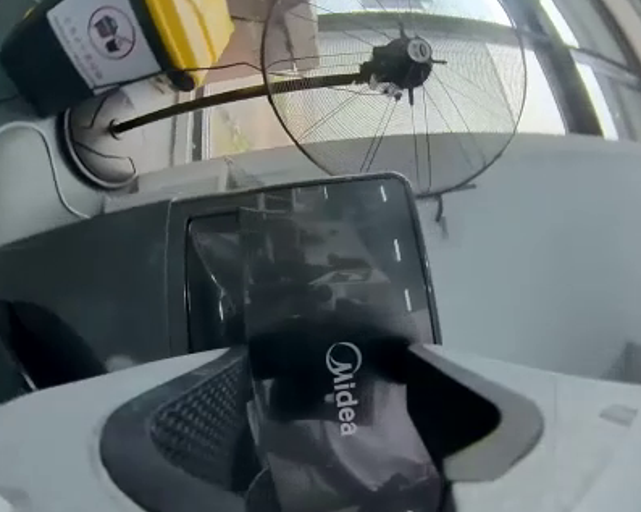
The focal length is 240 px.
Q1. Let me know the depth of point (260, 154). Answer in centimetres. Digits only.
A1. 84.5

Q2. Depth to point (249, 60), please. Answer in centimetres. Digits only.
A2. 89.4

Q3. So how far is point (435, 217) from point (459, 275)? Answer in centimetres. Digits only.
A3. 24.4

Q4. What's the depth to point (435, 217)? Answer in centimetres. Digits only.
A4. 85.0

